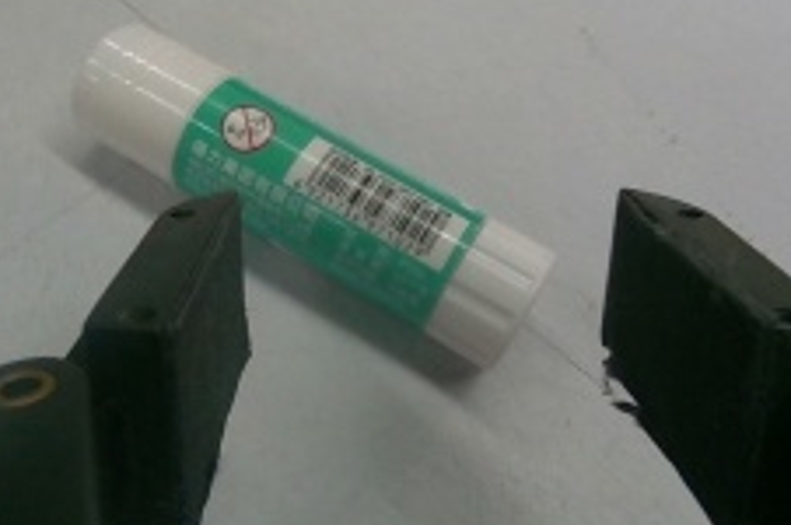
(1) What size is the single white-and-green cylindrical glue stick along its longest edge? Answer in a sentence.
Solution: It measures roughly 97 millimetres.
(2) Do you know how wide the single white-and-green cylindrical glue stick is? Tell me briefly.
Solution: Maybe 23 millimetres.
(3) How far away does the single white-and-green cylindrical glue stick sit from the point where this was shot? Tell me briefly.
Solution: Roughly 138 millimetres.
